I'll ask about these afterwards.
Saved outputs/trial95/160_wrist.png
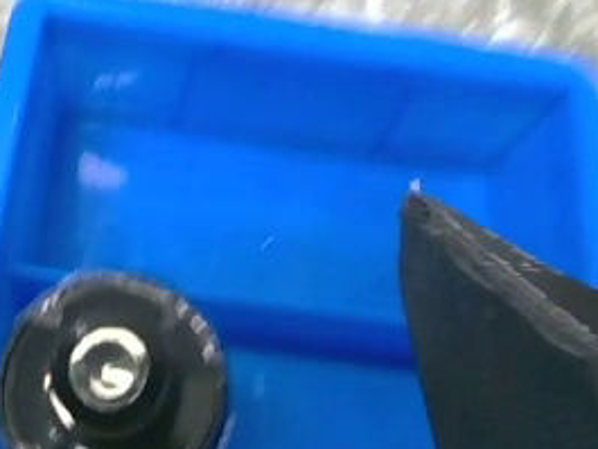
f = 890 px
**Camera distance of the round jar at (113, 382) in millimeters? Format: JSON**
{"estimate_mm": 208}

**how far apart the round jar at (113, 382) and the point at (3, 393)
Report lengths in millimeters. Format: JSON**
{"estimate_mm": 29}

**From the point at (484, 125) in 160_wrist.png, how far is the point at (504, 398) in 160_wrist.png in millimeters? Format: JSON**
{"estimate_mm": 239}

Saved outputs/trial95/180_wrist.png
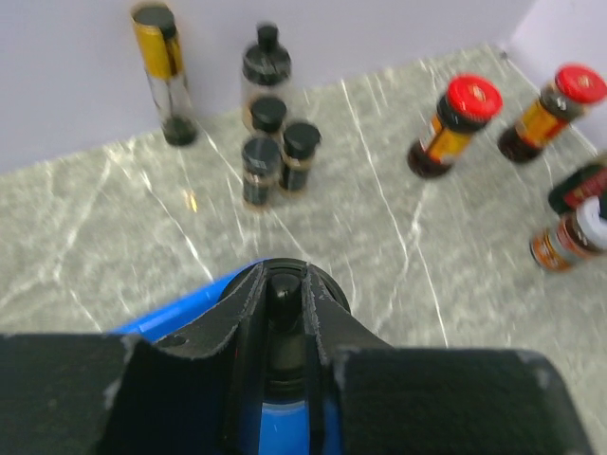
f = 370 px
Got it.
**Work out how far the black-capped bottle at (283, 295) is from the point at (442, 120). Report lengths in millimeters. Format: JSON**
{"estimate_mm": 384}

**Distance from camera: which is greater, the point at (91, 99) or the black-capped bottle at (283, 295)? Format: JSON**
{"estimate": "point at (91, 99)"}

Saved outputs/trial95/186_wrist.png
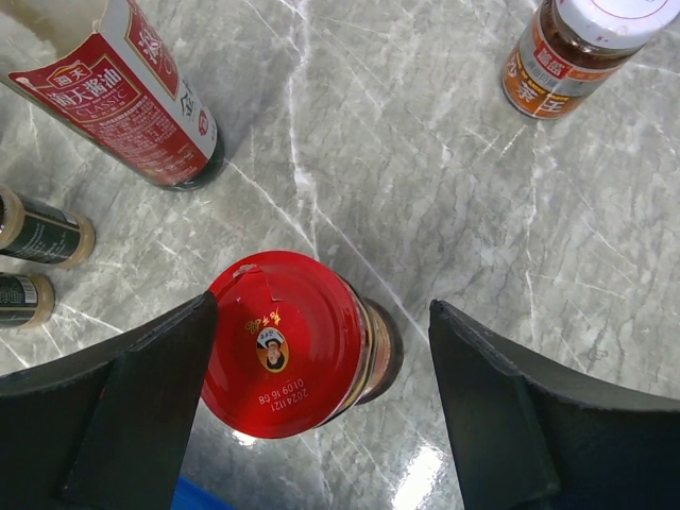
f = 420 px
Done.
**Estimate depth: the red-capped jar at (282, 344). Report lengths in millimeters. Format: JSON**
{"estimate_mm": 142}

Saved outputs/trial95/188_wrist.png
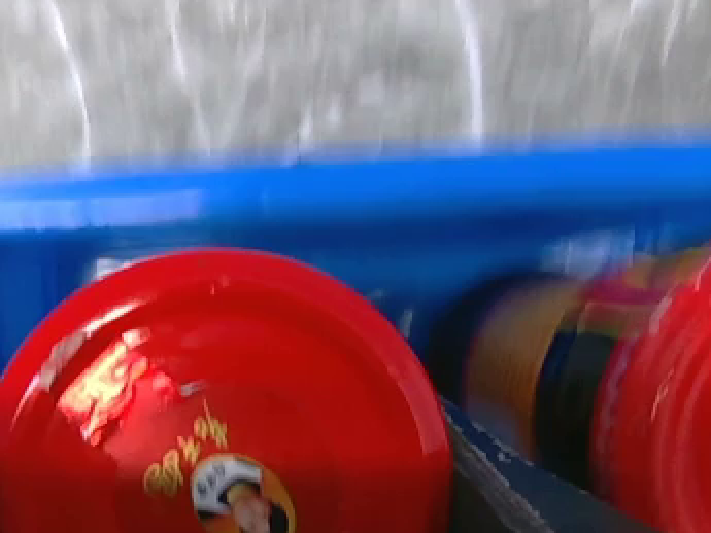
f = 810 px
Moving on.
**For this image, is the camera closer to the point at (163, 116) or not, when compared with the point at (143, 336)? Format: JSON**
{"estimate": false}

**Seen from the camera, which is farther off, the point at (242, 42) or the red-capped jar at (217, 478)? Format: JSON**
{"estimate": "point at (242, 42)"}

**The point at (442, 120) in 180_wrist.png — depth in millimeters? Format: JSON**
{"estimate_mm": 441}

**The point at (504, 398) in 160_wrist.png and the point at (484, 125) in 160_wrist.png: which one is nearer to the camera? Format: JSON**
{"estimate": "point at (504, 398) in 160_wrist.png"}

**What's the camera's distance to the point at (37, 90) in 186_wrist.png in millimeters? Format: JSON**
{"estimate_mm": 157}

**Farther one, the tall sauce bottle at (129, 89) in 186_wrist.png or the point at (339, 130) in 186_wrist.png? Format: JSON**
{"estimate": "point at (339, 130) in 186_wrist.png"}

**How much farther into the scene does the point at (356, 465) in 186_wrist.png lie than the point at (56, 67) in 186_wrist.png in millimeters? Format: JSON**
{"estimate_mm": 121}

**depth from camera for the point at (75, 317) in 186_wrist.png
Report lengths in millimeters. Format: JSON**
{"estimate_mm": 286}

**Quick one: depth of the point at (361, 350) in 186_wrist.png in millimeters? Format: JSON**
{"estimate_mm": 140}

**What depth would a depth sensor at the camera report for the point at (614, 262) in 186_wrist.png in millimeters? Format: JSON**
{"estimate_mm": 285}

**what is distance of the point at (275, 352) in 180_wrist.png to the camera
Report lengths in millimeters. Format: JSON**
{"estimate_mm": 151}

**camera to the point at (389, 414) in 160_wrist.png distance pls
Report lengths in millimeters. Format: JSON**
{"estimate_mm": 341}

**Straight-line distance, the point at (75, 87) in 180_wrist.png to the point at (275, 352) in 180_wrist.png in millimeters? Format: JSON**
{"estimate_mm": 404}

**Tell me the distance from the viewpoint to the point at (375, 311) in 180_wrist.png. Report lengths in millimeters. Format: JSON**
{"estimate_mm": 430}

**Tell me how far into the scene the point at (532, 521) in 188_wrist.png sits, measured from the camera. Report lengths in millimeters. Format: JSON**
{"estimate_mm": 88}

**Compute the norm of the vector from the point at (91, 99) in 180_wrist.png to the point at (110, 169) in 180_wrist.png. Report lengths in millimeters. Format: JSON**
{"estimate_mm": 85}

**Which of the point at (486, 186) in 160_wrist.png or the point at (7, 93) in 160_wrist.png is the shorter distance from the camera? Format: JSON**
{"estimate": "point at (7, 93) in 160_wrist.png"}

